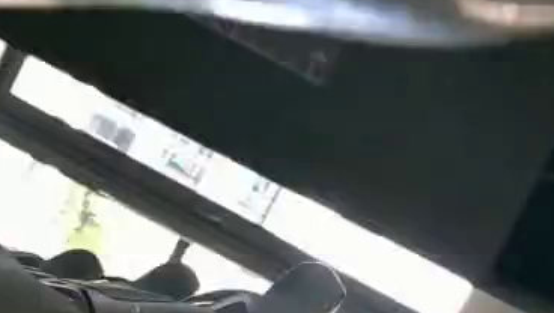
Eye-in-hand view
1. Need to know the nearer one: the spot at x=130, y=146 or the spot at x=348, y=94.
the spot at x=348, y=94
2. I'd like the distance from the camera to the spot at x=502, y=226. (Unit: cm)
~31.2 cm
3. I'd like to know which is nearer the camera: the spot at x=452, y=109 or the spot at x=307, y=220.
the spot at x=452, y=109
